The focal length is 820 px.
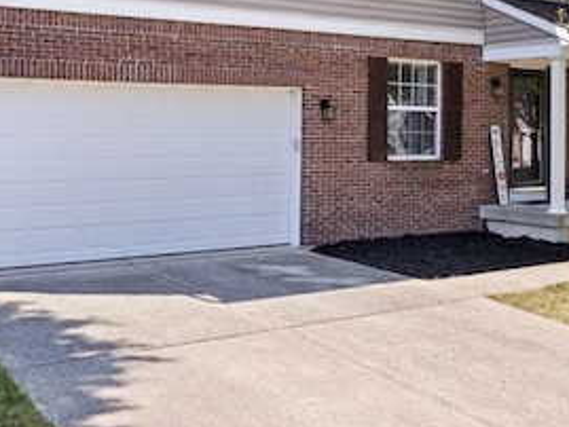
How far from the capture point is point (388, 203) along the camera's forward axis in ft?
40.1

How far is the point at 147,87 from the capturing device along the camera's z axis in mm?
10103

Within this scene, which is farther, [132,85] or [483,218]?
[483,218]

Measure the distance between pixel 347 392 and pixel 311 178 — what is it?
19.1 feet

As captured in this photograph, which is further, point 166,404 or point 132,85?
point 132,85

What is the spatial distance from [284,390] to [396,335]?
1.77 meters

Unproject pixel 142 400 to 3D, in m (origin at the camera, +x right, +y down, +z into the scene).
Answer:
(-0.92, 1.21, 5.63)

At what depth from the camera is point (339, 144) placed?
11.7 m

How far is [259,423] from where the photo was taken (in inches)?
209

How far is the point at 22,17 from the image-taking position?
9.12m

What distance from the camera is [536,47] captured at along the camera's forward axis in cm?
1188

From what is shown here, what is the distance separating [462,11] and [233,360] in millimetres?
8139

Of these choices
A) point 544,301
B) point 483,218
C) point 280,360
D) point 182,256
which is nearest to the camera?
point 280,360

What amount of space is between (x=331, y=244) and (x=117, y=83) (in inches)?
149

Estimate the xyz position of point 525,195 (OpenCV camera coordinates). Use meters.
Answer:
(4.07, -0.31, 13.75)

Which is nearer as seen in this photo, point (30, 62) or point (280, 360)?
point (280, 360)

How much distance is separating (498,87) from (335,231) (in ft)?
12.6

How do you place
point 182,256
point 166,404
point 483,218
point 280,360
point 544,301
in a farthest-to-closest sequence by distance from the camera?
point 483,218
point 182,256
point 544,301
point 280,360
point 166,404

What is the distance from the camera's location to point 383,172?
12.1 meters

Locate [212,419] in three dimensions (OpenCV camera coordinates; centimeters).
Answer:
(-44, 127, 534)

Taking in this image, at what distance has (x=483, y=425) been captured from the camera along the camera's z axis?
17.7 feet

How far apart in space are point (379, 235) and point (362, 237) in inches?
12.2

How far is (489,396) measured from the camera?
5.96 meters
